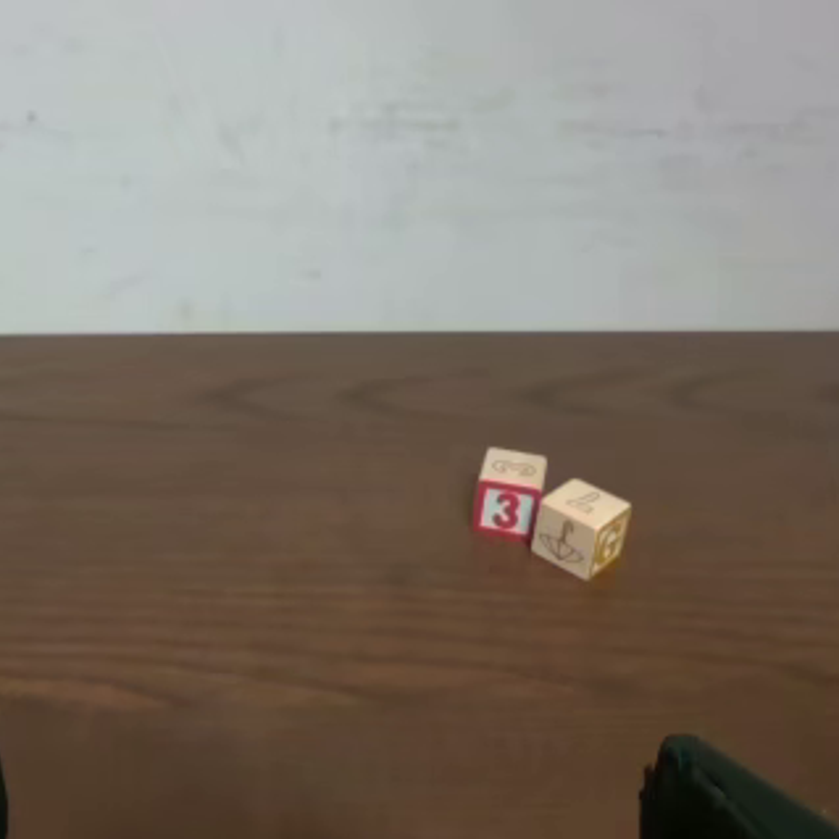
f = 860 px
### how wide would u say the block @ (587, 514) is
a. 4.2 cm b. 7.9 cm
a

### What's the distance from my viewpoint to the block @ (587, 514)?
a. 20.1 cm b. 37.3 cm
b

